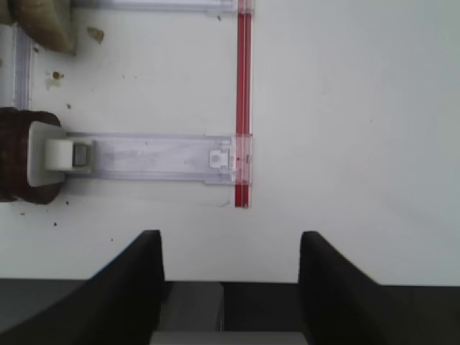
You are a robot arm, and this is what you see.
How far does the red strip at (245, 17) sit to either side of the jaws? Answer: About 1.2cm right, I think.
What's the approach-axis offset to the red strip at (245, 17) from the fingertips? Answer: About 18.9cm, forward only.
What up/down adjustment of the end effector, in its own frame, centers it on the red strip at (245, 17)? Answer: It's 7.8cm up.
